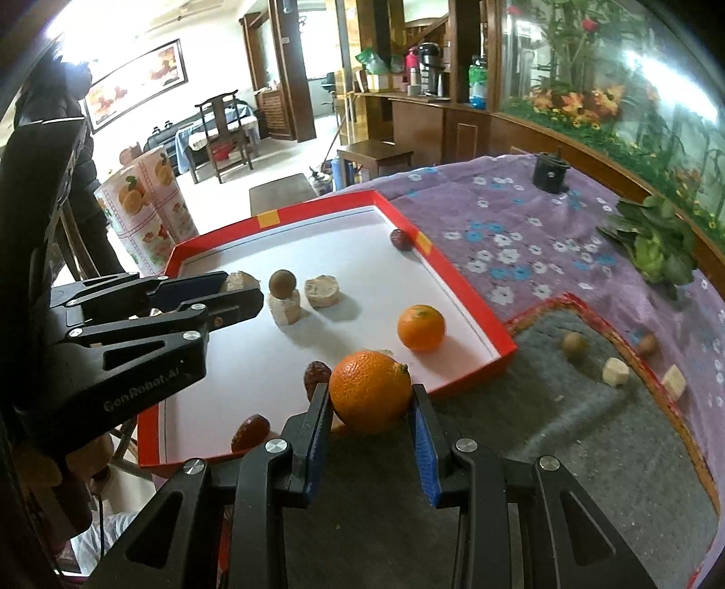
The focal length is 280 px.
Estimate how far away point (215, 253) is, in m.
0.299
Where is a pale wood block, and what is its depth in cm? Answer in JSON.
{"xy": [285, 311], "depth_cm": 20.8}
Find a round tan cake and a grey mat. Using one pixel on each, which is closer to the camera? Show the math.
Round tan cake: pixel (323, 291), depth ≈ 22.4 cm
Grey mat: pixel (520, 430), depth ≈ 16.0 cm
Comparison: 16.0 < 22.4
Closer: grey mat
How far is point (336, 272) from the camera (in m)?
0.261
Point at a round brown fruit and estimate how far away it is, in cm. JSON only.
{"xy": [282, 282], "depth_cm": 19.8}
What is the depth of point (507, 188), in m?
0.383
